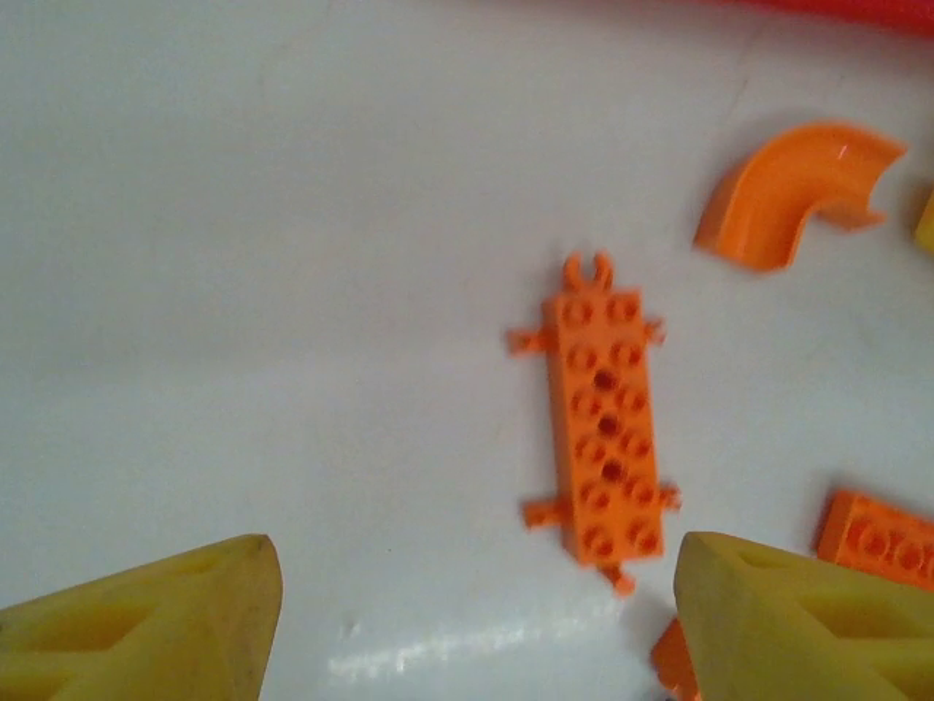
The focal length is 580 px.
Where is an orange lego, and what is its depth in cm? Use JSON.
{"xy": [594, 335], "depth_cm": 20.1}
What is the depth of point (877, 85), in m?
0.242
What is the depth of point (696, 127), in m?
0.230
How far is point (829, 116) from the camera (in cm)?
23.8
